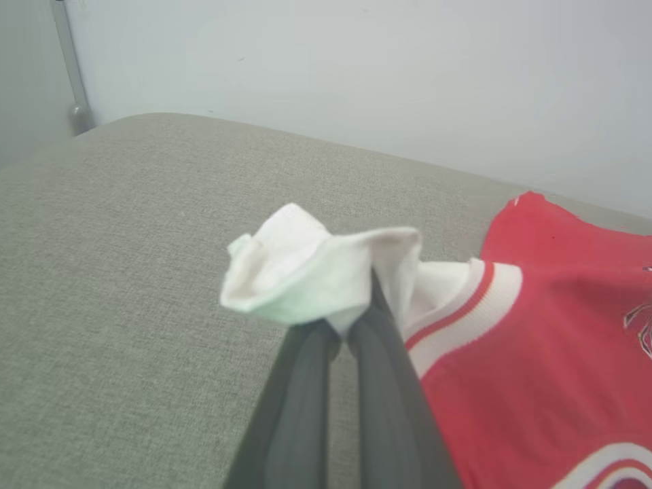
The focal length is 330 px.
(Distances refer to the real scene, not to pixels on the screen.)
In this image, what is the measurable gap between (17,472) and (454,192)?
40.5cm

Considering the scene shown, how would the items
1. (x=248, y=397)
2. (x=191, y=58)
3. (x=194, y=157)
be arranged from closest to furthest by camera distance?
(x=248, y=397), (x=194, y=157), (x=191, y=58)

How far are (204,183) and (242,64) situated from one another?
0.405m

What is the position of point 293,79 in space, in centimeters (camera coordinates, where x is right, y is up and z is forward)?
(-6.1, 30.6, 61.4)

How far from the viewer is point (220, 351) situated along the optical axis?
0.199m

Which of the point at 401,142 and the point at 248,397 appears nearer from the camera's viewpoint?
the point at 248,397

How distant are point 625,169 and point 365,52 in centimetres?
55.2

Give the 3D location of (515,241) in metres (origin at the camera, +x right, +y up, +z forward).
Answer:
(0.186, 0.003, 0.310)

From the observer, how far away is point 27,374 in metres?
0.180

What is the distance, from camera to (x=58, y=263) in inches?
9.17

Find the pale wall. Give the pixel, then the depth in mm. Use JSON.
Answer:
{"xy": [400, 81], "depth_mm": 577}

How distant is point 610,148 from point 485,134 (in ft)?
0.787

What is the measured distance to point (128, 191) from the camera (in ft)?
0.987

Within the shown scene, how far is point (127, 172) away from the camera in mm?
330

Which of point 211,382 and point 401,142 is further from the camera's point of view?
point 401,142

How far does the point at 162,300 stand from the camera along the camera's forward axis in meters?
0.219

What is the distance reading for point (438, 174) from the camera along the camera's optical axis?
0.422 meters

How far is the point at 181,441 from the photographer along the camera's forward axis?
0.167 metres
